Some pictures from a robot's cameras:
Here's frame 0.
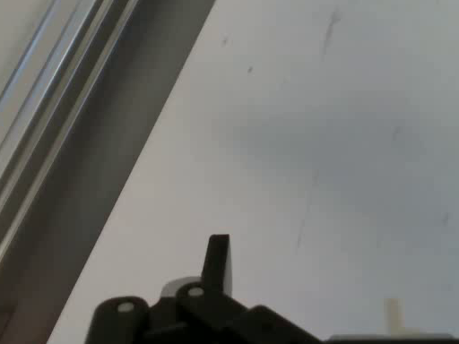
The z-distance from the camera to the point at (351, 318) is 33.9 cm.
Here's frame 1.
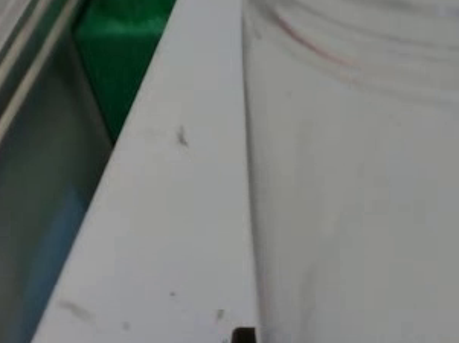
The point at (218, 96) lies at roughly 57.0 cm from the camera.
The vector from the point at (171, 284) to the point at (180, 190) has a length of 6.8 cm.
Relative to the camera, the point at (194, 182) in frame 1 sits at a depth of 51.9 cm.
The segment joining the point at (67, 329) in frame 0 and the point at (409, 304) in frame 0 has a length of 25.2 cm.
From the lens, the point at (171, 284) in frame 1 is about 46.8 cm away.
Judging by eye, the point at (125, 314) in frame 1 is 45.9 cm from the camera.
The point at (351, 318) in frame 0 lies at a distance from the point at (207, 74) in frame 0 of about 21.7 cm.
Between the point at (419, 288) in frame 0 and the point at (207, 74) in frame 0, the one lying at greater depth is the point at (207, 74) in frame 0.
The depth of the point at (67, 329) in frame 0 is 42.2 cm.
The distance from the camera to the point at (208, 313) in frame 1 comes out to 45.0 cm.
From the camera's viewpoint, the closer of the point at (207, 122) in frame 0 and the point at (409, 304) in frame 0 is the point at (409, 304) in frame 0.
